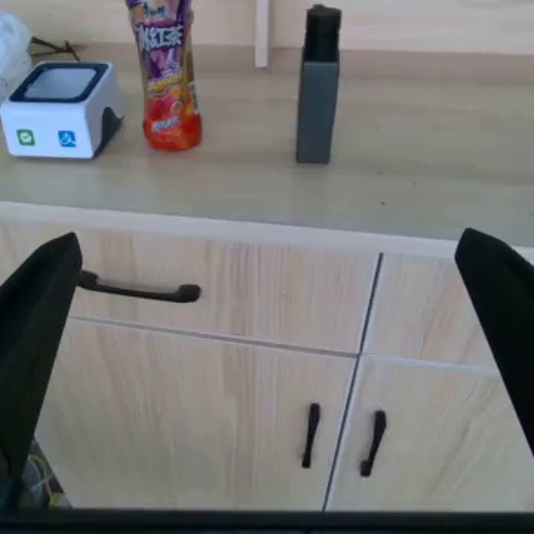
Determine the physical width of the white scanner box.
=> The white scanner box measures 133 mm across.
From this vantage point, how far off is the white scanner box?
=> From the lens, the white scanner box is about 477 mm away.
